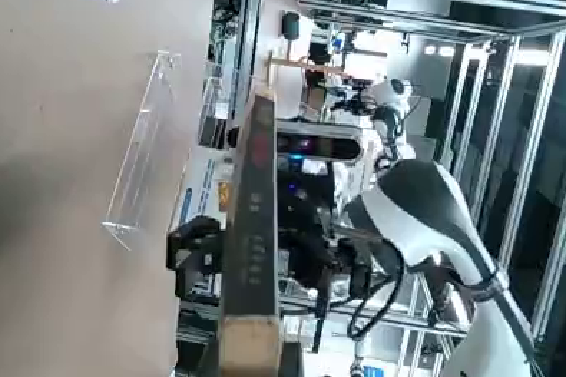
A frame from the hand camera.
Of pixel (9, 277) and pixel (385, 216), pixel (9, 277) is lower.
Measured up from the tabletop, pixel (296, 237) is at 12 inches.
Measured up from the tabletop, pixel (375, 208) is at 15 inches.
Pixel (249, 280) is 12 inches above the tabletop.
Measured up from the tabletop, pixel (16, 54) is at 0 inches.
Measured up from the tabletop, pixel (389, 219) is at 15 inches.
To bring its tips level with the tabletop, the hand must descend 12 inches.
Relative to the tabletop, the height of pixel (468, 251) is 19 inches.
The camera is 13 inches above the tabletop.
